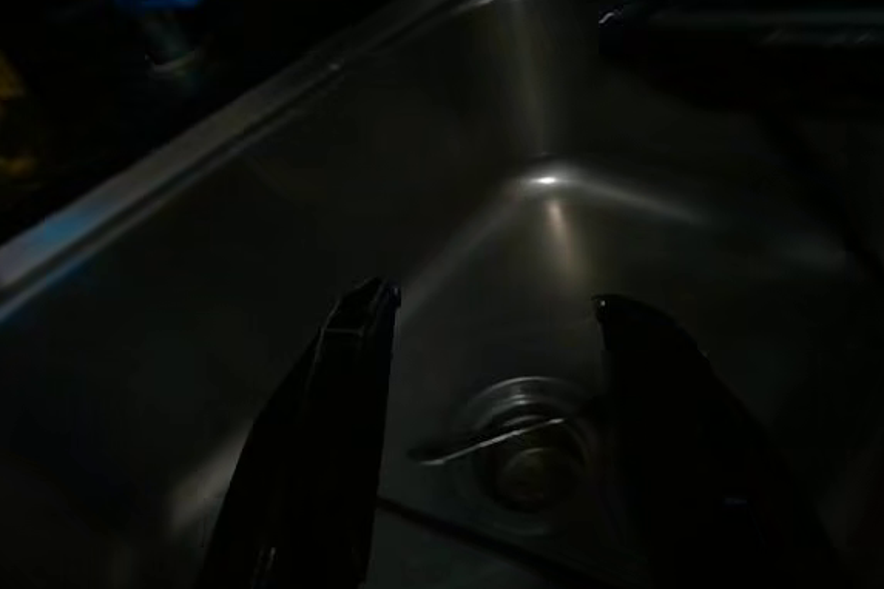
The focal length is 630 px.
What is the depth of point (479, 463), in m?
0.405
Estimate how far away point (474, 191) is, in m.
0.518
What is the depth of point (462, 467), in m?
0.404
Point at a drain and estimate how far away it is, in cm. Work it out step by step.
Position in the image: (520, 484)
Opposite edges: (523, 378), (523, 534)
Apparent size = 534 - 378 = 156 px
Actual size: about 10.1 cm
Distance = focal length * actual size / apparent size = 630 * 10.1 / 156 = 40.8 cm
